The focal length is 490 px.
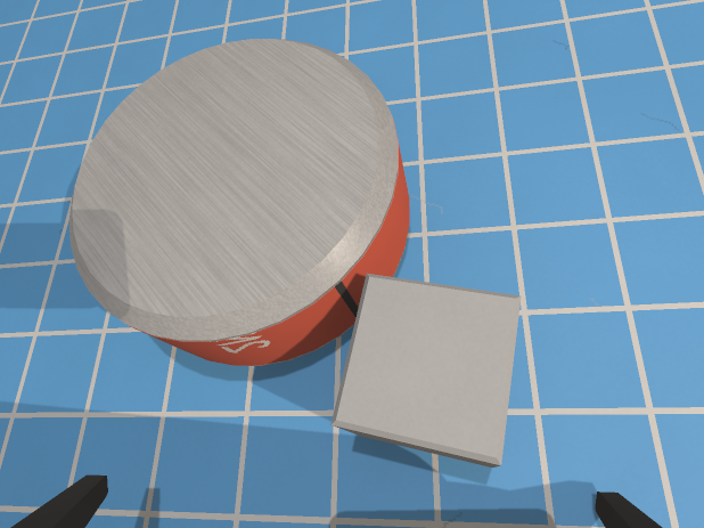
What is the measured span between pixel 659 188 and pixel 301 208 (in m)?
0.09

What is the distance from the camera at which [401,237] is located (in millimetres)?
125

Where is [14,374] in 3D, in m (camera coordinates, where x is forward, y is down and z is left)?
(0.146, 0.033, 0.101)

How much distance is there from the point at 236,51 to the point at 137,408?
10.0 centimetres

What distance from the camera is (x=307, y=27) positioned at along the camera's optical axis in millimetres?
178

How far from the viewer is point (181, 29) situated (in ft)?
0.63

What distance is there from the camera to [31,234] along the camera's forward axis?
0.17 meters

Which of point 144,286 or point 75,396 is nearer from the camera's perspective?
point 144,286

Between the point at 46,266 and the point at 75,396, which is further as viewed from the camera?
the point at 46,266

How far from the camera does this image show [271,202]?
0.356 feet

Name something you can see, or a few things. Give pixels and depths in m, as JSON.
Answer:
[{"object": "cube", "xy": [431, 368], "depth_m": 0.091}, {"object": "can", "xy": [243, 202], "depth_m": 0.110}]

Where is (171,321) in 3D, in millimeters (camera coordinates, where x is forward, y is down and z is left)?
(103, 12, 38)

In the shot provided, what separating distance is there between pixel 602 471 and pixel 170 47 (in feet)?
0.65

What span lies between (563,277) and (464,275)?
0.080ft

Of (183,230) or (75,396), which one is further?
(75,396)

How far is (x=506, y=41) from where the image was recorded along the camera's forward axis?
15.7 centimetres

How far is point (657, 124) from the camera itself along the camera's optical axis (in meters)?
0.14

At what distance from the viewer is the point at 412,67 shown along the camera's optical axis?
16.1 centimetres
